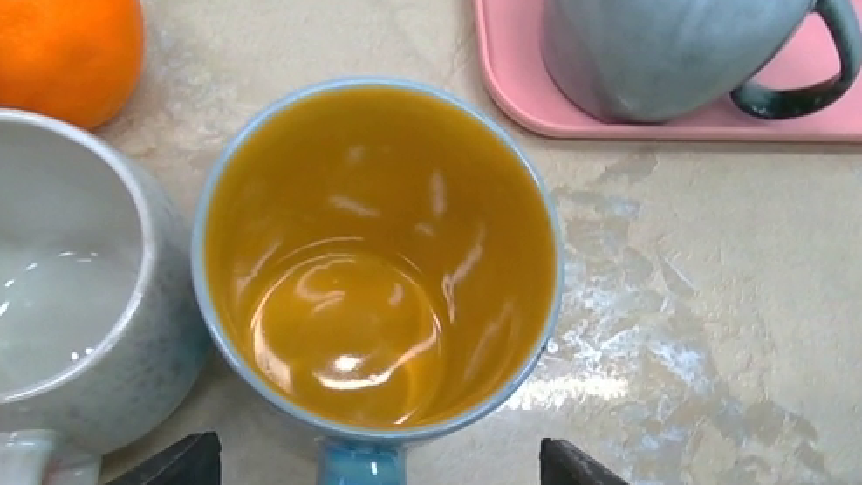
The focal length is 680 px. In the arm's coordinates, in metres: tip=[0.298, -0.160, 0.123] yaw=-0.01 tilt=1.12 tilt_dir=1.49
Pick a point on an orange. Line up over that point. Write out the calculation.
Orange: at (11, 13)
Spot straight below the gripper: (378, 458)
Offset right in the image: about -0.108 m
Offset up in the image: about 0.132 m
Image right, in the arm's axes = (cos(yaw), sin(yaw)) = (cos(-0.01), sin(-0.01)) = (1.000, -0.010)
Image up, in the arm's axes = (-sin(yaw), cos(yaw)) = (0.010, 1.000)
Move = offset right * image right + offset up * image up = -0.108 * (1.000, -0.010) + 0.132 * (0.010, 1.000) = (-0.107, 0.133) m
Goal = tip + move = (0.298, -0.160) + (-0.107, 0.133) = (0.191, -0.027) m
Distance to move = sqrt((-0.107)^2 + 0.133^2) = 0.171 m
Lined up to begin with (within 0.02 m)? 0.171 >= 0.02, so no
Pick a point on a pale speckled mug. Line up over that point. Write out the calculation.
Pale speckled mug: at (23, 314)
Spot straight below the gripper: (378, 458)
Offset right in the image: about -0.119 m
Offset up in the image: about 0.059 m
Image right, in the arm's axes = (cos(yaw), sin(yaw)) = (cos(-0.01), sin(-0.01)) = (1.000, -0.010)
Image up, in the arm's axes = (-sin(yaw), cos(yaw)) = (0.010, 1.000)
Move = offset right * image right + offset up * image up = -0.119 * (1.000, -0.010) + 0.059 * (0.010, 1.000) = (-0.118, 0.060) m
Goal = tip + move = (0.298, -0.160) + (-0.118, 0.060) = (0.180, -0.100) m
Distance to move = sqrt((-0.118)^2 + 0.060^2) = 0.132 m
Lined up to begin with (within 0.02 m)? 0.132 >= 0.02, so no
